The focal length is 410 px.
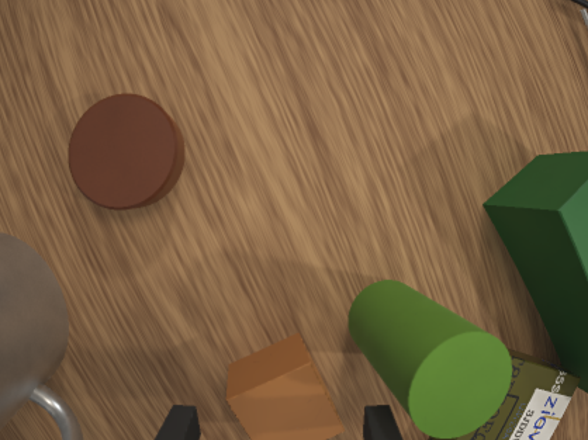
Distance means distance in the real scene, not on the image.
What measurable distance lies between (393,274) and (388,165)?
52mm

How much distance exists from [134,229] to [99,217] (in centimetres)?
1.8

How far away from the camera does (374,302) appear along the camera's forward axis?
169mm

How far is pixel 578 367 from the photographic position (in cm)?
18.8

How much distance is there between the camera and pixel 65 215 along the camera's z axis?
0.565 ft

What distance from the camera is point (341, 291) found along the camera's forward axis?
7.45 inches

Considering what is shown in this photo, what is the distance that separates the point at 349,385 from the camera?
0.633 feet

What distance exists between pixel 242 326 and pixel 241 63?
0.121 m

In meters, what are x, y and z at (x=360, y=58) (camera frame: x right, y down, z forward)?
(0.031, -0.077, 0.183)

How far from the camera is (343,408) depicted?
19.4 centimetres

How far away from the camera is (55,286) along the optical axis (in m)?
0.170

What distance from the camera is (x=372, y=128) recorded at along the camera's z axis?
186 millimetres

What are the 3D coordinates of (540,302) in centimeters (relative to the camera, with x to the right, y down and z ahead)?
(13.6, 4.3, 19.4)
